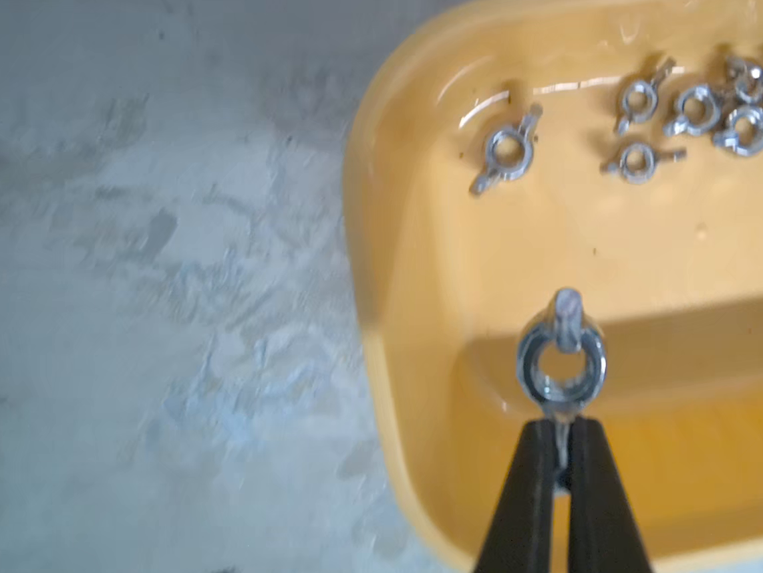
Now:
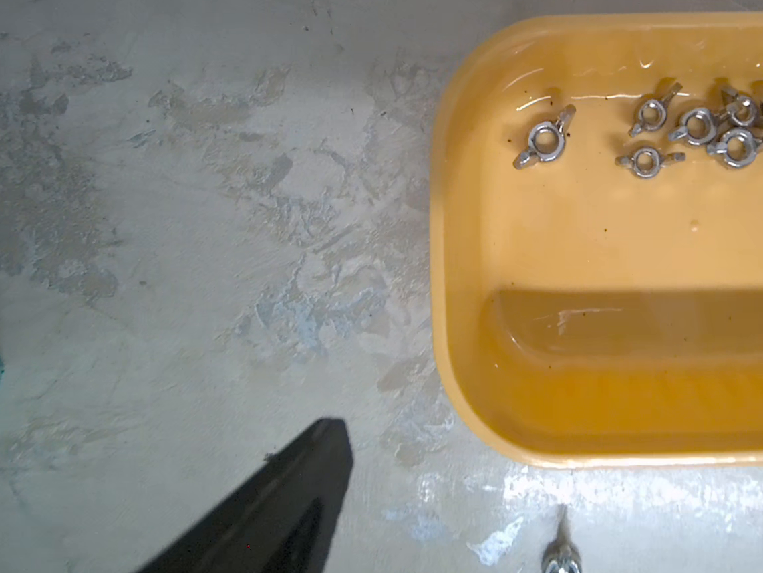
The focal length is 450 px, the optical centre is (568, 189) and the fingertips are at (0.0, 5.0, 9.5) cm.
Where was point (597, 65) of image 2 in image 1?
[564, 47]
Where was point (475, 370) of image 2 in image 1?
[449, 450]
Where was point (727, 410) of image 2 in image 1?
[762, 456]
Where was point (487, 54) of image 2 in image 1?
[413, 58]
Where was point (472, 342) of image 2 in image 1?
[444, 414]
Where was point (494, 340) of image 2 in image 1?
[473, 404]
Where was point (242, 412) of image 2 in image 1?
[171, 532]
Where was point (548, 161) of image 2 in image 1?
[515, 178]
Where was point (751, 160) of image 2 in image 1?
out of view
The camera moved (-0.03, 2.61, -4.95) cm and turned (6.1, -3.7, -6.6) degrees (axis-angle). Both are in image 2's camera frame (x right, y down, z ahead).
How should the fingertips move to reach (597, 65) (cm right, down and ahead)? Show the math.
In image 1: (564, 47)
Lens distortion: small
With the camera's turn undone = (564, 47) rotated by (-6.1, 3.7, 6.6) degrees = (606, 100)
Parallax in y = 100 - 65 = 35 px
Pixels from centre = 100 - 189 = -89 px
Depth = (focal length · move down - pixels from centre · move ahead) / parallax = (450 · 2.61 - (-89) · (-4.95)) / 35 = (1174.5 - 440.55) / 35 = 733.95 / 35 = 21.0 cm
Right of the camera ≈ 1.3 cm
Down from the camera ≈ -5.4 cm
From the fingertips = (right, down, depth) - fingertips = (1.3, -5.4, 21.0) - (0.0, 5.0, 9.5) = (1.3, -10.4, 11.5) cm
Between the fingers? no
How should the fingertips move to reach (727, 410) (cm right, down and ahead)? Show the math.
In image 1: (762, 456)
Lens distortion: small
With the camera's turn undone = (762, 456) rotated by (-6.1, 3.7, 6.6) degrees = (775, 560)
Parallax in y = 560 - 410 = 150 px
Pixels from centre = 560 - 189 = 371 px
Depth = (focal length · move down - pixels from centre · move ahead) / parallax = (450 · 2.61 - 371 · (-4.95)) / 150 = (1174.5 - (-1836.45)) / 150 = 3010.95 / 150 = 20.1 cm
Right of the camera ≈ 7.1 cm
Down from the camera ≈ 9.3 cm
From the fingertips = (right, down, depth) - fingertips = (7.1, 9.3, 20.1) - (0.0, 5.0, 9.5) = (7.1, 4.3, 10.6) cm
Between the fingers? no
